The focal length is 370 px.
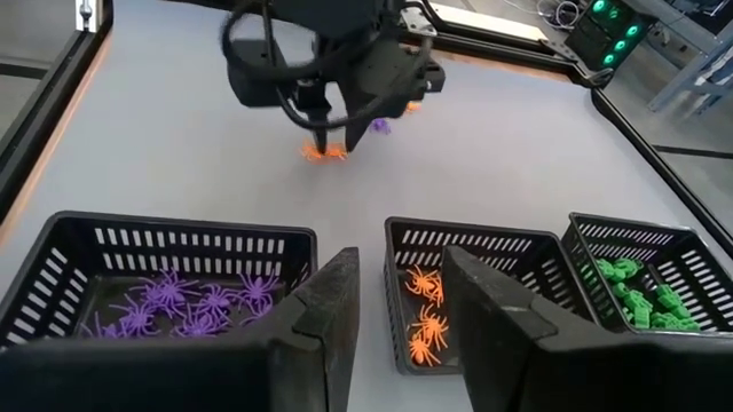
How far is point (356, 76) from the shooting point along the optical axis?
0.266 metres

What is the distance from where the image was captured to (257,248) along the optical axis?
257mm

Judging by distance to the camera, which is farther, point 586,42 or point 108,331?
point 586,42

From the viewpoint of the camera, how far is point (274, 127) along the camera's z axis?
39.3cm

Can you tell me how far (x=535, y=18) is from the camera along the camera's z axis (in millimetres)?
3449

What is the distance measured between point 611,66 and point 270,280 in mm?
3806

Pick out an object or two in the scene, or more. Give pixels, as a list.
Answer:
- small purple trinket [380,126]

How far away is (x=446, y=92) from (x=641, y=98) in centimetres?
329.6

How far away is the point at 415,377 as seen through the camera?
10.52 inches

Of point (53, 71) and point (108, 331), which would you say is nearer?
point (108, 331)

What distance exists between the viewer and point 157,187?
0.311 m

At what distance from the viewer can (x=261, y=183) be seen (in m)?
0.342

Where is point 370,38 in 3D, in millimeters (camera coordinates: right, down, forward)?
(4, -117, 258)

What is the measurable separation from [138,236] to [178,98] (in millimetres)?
202

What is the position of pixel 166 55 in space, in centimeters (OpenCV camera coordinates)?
(-22.9, -17.4, 42.4)

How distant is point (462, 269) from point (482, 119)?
46.0 cm

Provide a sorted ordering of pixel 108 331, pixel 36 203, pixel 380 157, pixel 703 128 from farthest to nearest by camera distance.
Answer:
pixel 703 128
pixel 380 157
pixel 36 203
pixel 108 331

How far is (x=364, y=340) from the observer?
0.901 ft
